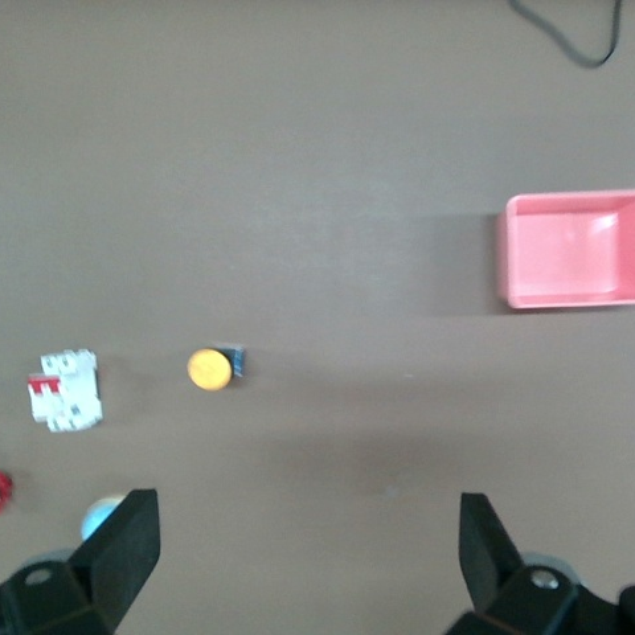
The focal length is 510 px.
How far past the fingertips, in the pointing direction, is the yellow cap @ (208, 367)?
0.336 metres or so.
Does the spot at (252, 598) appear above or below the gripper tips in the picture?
In the picture, the spot at (252, 598) is below the gripper tips.
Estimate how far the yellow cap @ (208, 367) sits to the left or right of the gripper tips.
Just about 0.123 metres to the left.
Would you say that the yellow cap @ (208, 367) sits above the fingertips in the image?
Yes.
